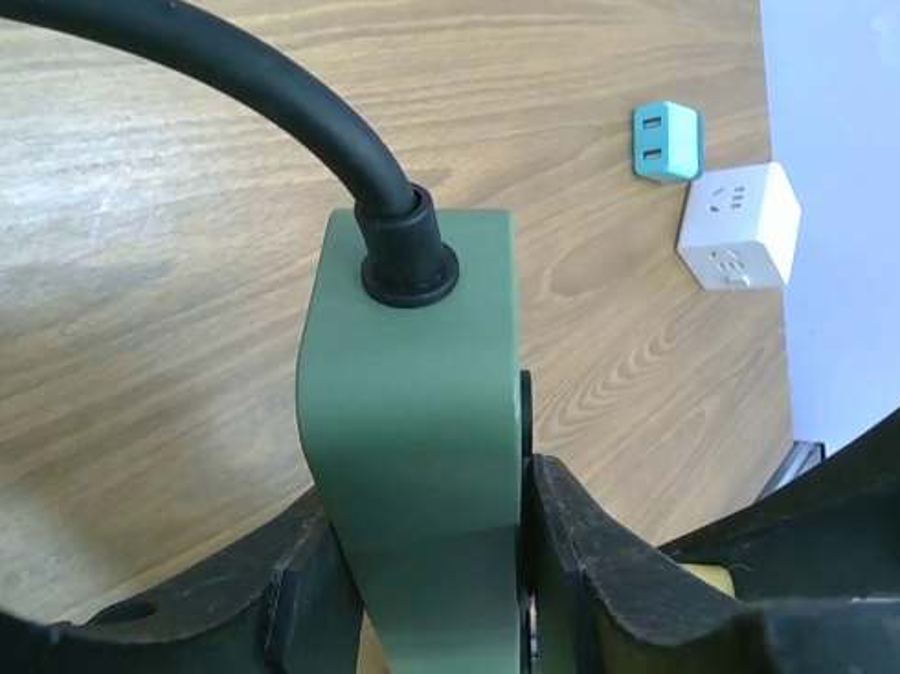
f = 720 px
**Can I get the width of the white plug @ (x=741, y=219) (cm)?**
~7.7 centimeters

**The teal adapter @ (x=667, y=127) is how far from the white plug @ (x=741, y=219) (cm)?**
~8.3 centimeters

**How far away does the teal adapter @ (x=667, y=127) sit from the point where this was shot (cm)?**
~41.4 centimeters

